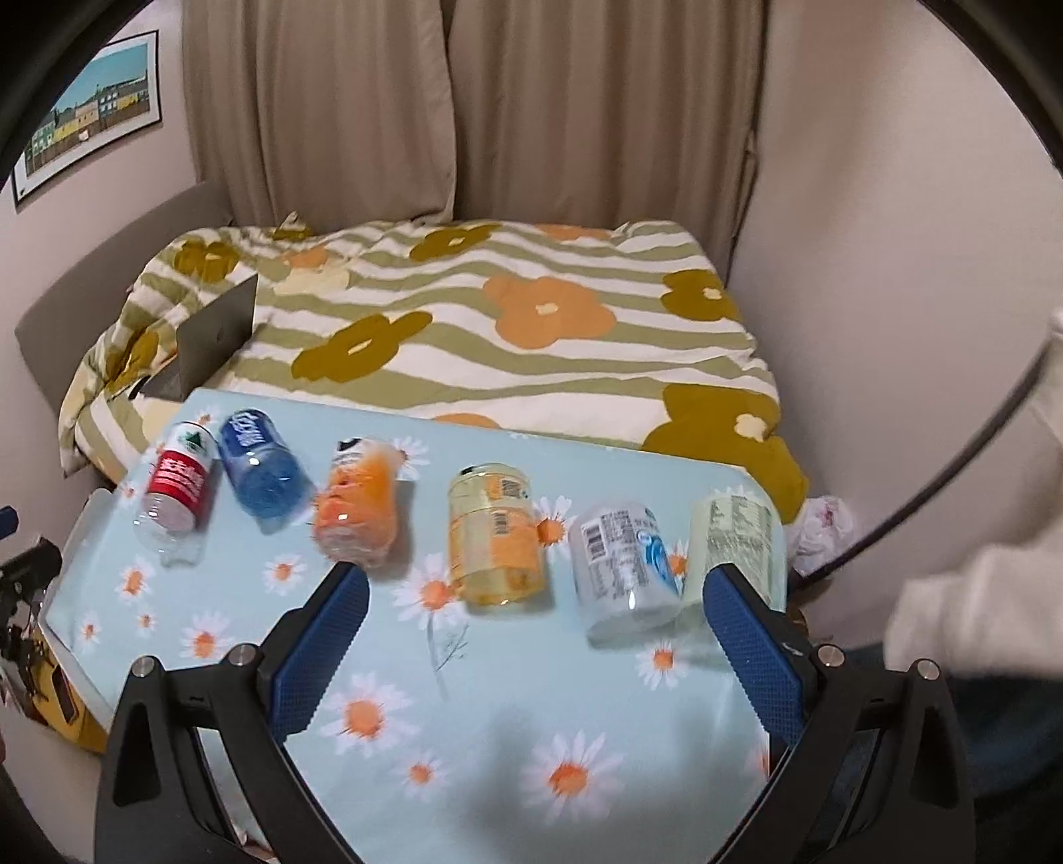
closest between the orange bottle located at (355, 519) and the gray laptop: the orange bottle
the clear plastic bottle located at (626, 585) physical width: 58 mm
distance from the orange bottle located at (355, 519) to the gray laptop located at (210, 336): 813 mm
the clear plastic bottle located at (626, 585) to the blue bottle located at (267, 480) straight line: 278 mm
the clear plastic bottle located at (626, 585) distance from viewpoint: 219 mm
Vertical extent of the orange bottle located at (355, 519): 59 mm
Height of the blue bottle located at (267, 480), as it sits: 62 mm
